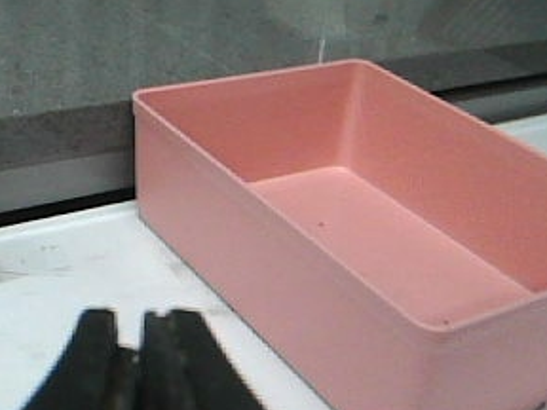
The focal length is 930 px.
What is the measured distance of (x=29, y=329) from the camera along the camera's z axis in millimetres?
585

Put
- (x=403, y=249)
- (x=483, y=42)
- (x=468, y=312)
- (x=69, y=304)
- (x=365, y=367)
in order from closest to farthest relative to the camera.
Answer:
(x=365, y=367) < (x=69, y=304) < (x=468, y=312) < (x=403, y=249) < (x=483, y=42)

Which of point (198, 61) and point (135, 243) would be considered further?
point (198, 61)

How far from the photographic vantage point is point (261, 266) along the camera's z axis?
1.950ft

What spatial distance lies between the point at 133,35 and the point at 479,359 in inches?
17.42

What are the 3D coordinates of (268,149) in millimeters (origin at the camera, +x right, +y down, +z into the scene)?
(-4, -47, 791)

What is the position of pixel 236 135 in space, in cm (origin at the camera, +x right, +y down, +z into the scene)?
(-3.0, -5.7, 76.0)

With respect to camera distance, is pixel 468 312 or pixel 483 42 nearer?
pixel 468 312

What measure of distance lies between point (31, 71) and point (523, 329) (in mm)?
406

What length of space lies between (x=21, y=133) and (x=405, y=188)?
33.1 cm

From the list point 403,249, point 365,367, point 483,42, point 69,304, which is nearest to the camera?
point 365,367

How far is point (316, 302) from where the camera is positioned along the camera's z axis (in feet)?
1.822

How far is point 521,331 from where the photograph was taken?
53.6 centimetres

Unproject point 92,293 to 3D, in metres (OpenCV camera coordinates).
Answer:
(-0.123, 0.061, 0.629)

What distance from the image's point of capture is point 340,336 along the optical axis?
0.546 meters

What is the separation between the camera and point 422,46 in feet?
2.961

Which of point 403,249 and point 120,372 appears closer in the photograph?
point 120,372

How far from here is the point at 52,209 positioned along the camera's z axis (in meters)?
0.714

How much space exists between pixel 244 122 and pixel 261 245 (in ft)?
0.641

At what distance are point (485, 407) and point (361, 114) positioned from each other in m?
0.335

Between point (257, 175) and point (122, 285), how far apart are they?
199 mm

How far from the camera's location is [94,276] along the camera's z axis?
646mm

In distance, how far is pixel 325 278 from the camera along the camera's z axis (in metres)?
0.543
